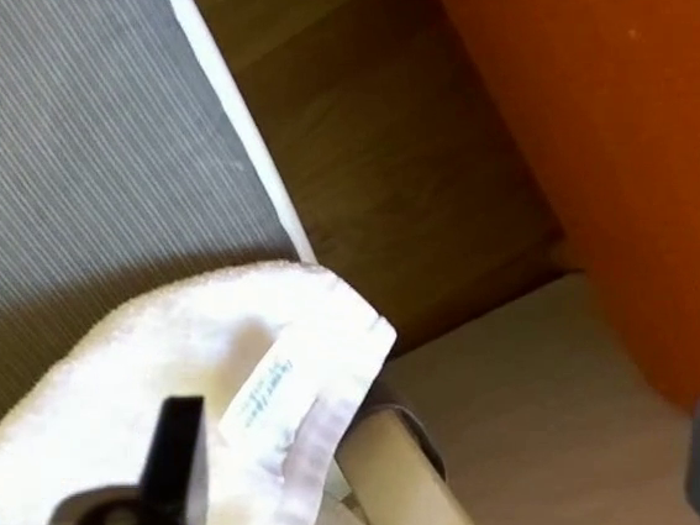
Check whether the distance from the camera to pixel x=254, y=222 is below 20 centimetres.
No
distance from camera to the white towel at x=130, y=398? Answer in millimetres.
Depth: 309 millimetres.
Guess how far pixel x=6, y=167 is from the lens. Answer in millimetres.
Pixel x=6, y=167 sits about 334 millimetres away.
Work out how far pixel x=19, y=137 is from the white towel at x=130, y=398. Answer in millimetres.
Just about 107 millimetres.
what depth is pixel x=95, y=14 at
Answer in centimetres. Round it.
Depth: 33 centimetres.
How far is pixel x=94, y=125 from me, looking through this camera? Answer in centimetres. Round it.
Its depth is about 34 centimetres.
